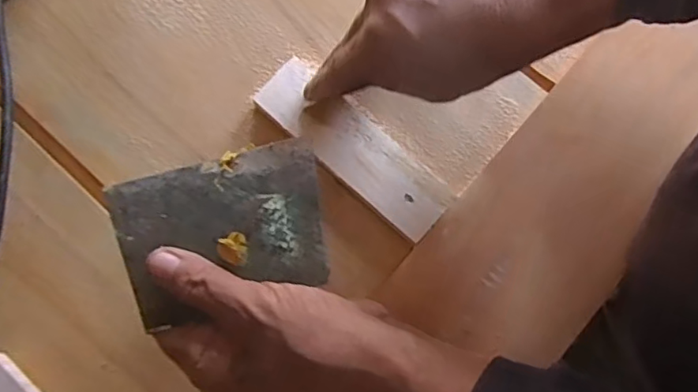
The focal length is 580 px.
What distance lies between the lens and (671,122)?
0.375 meters

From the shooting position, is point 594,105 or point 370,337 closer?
point 370,337

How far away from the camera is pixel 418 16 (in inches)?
11.15

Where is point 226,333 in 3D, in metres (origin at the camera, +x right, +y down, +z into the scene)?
(-0.065, 0.073, 0.320)

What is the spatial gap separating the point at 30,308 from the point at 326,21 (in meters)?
0.276

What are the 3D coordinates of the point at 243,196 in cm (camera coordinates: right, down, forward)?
(-6.1, 0.0, 34.6)

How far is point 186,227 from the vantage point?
13.51 inches

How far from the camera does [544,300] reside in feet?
1.202

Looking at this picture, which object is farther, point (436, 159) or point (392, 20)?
point (436, 159)

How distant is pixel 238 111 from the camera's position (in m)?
0.412

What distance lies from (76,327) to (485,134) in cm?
30.0

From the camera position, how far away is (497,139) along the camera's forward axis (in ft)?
1.307

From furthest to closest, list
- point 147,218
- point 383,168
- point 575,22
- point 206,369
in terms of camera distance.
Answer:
1. point 383,168
2. point 147,218
3. point 206,369
4. point 575,22

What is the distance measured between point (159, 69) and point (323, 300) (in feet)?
0.727

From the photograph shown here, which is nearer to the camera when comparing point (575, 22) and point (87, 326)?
point (575, 22)

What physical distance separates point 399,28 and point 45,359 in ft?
0.992

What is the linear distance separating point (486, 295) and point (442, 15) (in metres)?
0.182

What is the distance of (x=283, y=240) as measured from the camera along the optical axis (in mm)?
336

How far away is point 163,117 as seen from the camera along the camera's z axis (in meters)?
0.415

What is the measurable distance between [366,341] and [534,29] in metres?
0.183

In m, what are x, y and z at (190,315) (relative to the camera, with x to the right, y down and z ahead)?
(-0.086, 0.065, 0.327)

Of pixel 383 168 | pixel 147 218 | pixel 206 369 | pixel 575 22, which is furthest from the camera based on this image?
pixel 383 168

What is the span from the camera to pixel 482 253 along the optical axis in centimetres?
37.4
